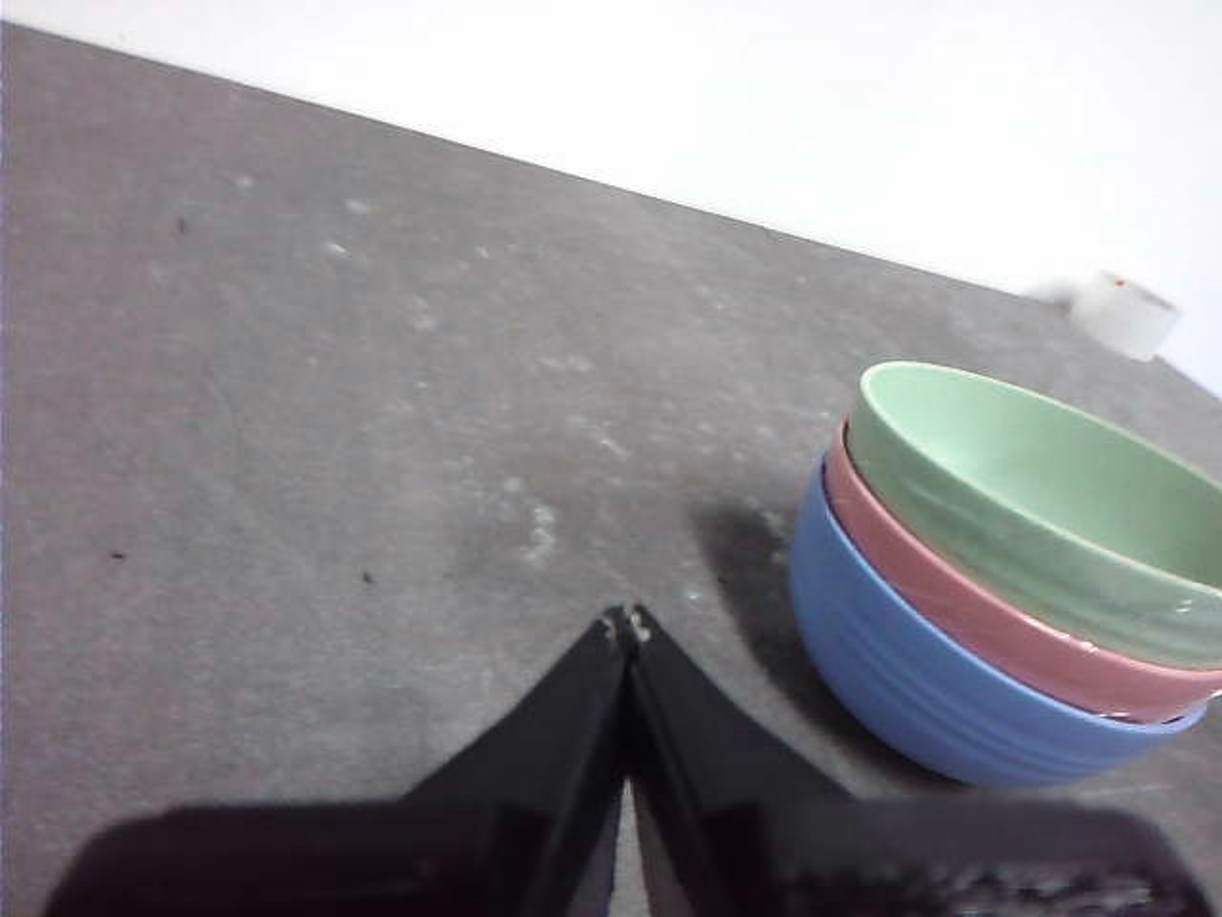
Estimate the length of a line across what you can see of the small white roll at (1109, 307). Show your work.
Actual span ≈ 11.0 cm
Edges: (1079, 291), (1164, 338)
Span in the image = √((1164 - 1079)² + (338 - 291)²) = 97 px
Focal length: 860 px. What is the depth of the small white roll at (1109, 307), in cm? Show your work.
Depth = focal length × actual span / span in the image = 860 × 11.0 / 97 = 97.5 cm
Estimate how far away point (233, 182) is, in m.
0.521
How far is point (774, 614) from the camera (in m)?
0.362
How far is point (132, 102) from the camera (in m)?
0.568
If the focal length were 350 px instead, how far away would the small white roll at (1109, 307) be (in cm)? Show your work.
Depth = focal length × actual span / span in the image = 350 × 11.0 / 97 = 39.7 cm
